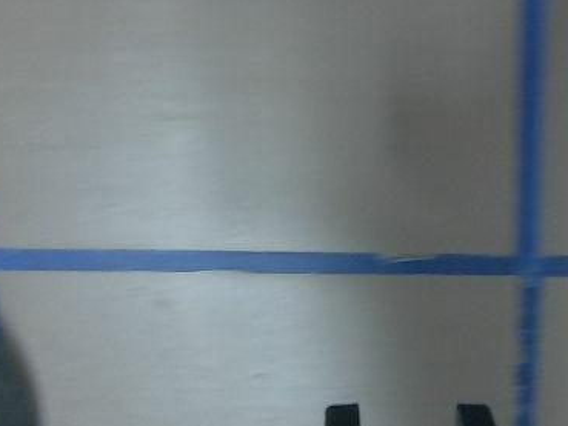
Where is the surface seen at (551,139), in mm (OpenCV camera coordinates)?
(103, -28, 266)

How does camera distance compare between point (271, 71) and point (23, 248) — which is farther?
point (23, 248)

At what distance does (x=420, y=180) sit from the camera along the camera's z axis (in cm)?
27.6

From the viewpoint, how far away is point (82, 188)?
0.292m

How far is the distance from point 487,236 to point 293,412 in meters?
0.116

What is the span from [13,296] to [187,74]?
0.400ft

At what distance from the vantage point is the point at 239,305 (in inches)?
11.90

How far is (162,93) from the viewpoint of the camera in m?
0.275

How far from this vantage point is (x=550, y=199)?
0.899ft

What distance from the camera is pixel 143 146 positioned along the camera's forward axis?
283 millimetres

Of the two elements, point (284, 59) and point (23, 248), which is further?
point (23, 248)

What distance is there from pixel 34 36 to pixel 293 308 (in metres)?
0.145

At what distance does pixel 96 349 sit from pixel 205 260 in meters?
0.065

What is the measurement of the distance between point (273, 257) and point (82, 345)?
93 mm

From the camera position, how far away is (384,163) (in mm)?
275

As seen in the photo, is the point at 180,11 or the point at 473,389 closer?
the point at 180,11

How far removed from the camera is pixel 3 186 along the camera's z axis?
0.294m

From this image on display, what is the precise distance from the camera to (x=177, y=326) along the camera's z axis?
12.17 inches

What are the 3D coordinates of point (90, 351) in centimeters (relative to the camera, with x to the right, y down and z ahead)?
(-8.3, 5.9, 31.7)

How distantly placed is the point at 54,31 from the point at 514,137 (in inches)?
6.97

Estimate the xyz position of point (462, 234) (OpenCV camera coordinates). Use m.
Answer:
(0.072, 0.009, 0.282)
